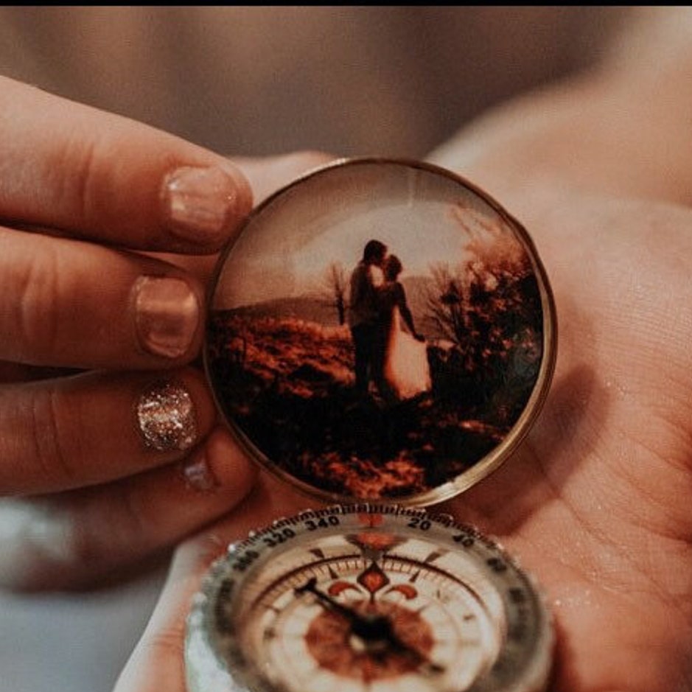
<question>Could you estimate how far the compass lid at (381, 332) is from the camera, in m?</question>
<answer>About 0.214 m.</answer>
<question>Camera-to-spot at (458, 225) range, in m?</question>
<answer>I'd estimate 0.210 m.</answer>
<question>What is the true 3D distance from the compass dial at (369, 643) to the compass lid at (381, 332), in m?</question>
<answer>0.047 m</answer>
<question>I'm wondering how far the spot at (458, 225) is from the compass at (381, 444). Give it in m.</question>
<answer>About 0.033 m, straight-line.</answer>
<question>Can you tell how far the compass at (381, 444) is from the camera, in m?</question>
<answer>The compass at (381, 444) sits about 0.218 m away.</answer>
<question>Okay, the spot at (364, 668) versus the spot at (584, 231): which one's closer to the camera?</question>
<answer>The spot at (364, 668) is nearer the lens.</answer>
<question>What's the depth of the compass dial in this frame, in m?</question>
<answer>0.193 m.</answer>
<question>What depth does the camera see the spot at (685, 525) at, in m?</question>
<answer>Close to 0.212 m.</answer>
